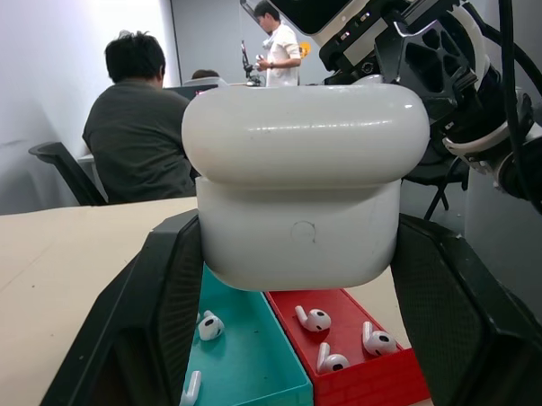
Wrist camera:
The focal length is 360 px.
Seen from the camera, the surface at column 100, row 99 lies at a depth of 96.1 centimetres.
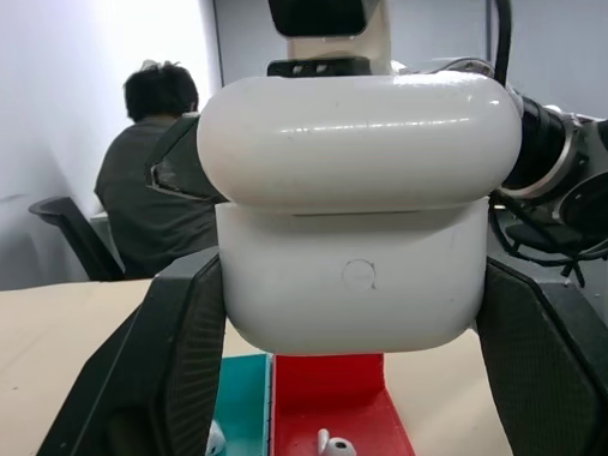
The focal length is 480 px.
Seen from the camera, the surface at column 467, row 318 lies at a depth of 8.8 centimetres.
